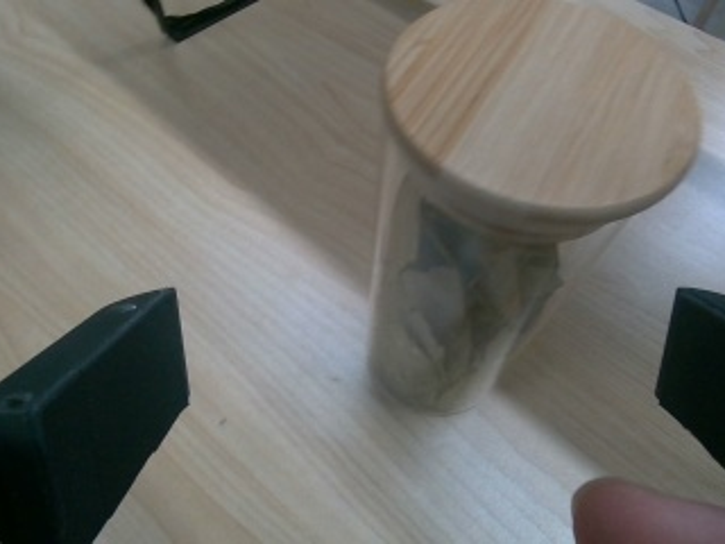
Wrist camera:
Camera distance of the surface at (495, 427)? 19.9 centimetres.
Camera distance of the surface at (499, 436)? 19.8 centimetres.
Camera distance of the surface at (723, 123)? 29.7 centimetres.
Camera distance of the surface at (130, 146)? 28.0 centimetres.
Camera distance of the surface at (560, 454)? 19.4 centimetres.
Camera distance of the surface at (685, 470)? 19.1 centimetres.
